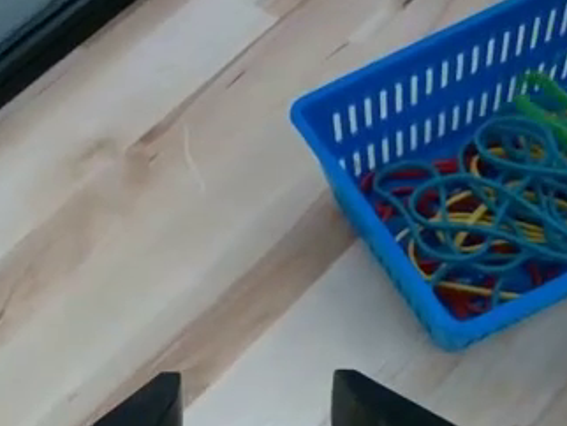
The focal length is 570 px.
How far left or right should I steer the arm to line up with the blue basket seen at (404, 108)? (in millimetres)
right: 71mm
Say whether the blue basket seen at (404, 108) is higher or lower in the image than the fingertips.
higher
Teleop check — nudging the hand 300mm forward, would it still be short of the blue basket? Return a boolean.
false
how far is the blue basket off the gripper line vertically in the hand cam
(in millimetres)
up: 49mm
